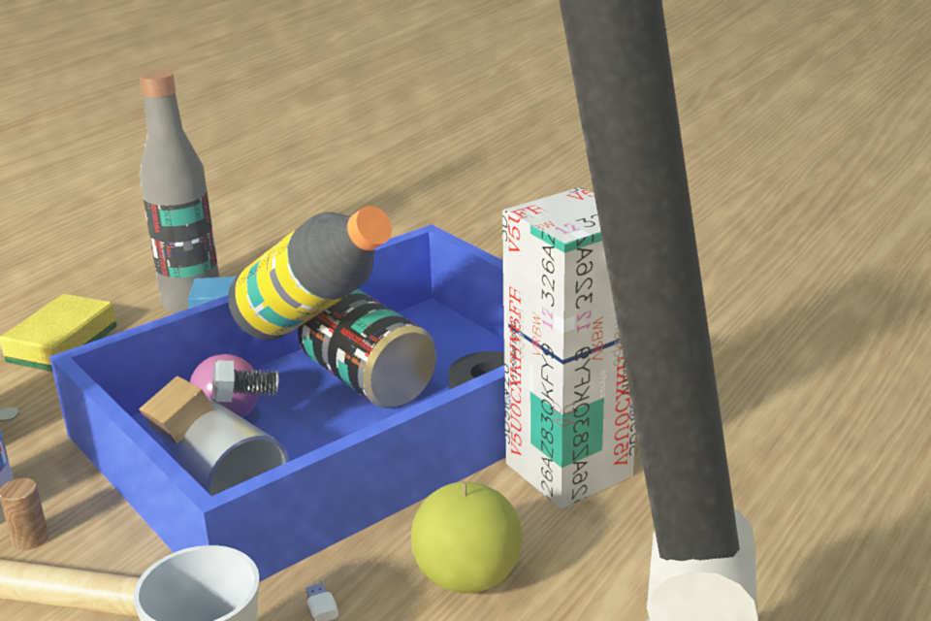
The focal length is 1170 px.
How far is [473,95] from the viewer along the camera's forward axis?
67.57 inches

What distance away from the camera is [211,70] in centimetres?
186.8

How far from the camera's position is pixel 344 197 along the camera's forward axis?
4.559ft

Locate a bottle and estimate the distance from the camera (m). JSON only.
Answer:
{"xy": [307, 272], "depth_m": 0.879}

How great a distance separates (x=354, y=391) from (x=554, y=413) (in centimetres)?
23.7

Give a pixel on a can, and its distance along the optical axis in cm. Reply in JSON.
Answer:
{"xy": [370, 349], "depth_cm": 93.8}

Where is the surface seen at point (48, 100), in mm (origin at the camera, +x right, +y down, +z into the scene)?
(-627, -315, 1754)

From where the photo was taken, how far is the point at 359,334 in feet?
3.130

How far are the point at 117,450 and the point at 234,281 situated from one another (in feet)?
0.615

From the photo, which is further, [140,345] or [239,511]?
[140,345]

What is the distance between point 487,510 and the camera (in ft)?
2.475

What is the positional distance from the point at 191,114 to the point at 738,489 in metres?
1.083

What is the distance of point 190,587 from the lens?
717 millimetres

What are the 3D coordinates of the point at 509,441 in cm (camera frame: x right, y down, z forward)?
(3.4, 10.0, 89.3)

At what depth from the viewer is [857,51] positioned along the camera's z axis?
1856mm

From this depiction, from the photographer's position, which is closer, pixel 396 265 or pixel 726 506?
pixel 726 506

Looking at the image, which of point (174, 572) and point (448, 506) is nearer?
point (174, 572)

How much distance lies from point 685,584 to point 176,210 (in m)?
0.653

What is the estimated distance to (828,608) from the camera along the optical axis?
0.758 meters
